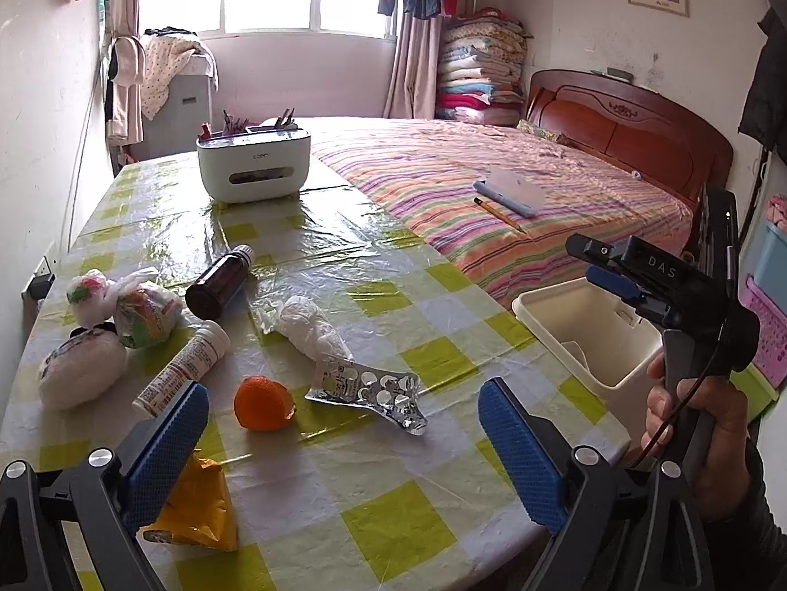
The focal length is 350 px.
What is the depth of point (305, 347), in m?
0.29
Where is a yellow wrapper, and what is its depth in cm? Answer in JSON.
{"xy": [197, 508], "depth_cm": 16.1}
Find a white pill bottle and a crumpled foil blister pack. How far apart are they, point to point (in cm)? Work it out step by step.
White pill bottle: at (183, 370), depth ≈ 25.1 cm
Crumpled foil blister pack: at (369, 390), depth ≈ 26.0 cm
Difference in the image plane ≈ 14.8 cm
Depth difference = 26.0 − 25.1 = 0.9 cm
Straight-line distance = √(difference in the image plane² + depth difference²) = √(14.8² + 0.9²) = 14.8 cm
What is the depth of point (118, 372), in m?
0.25
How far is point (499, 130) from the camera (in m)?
1.87
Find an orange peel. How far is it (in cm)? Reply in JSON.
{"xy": [264, 404], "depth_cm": 22.9}
